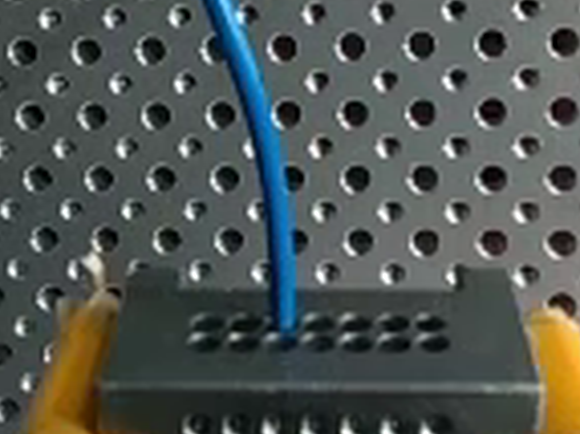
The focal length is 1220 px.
camera to pixel 464,62 distance pls
I need it in cm.

around 34.7 cm

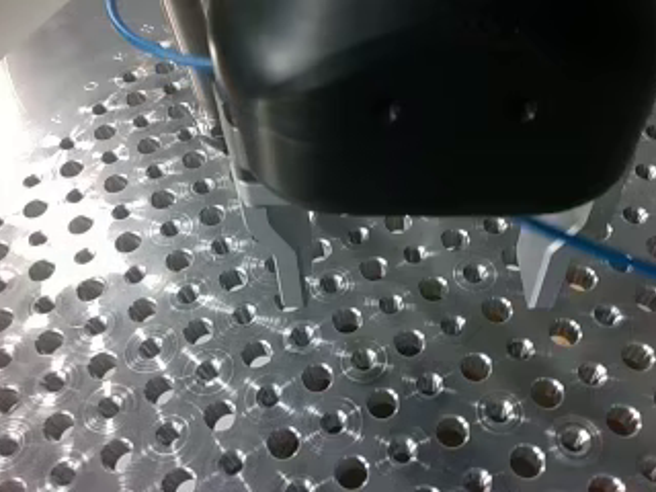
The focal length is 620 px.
camera to pixel 587,439 distance pls
I need it in cm.

around 15.6 cm

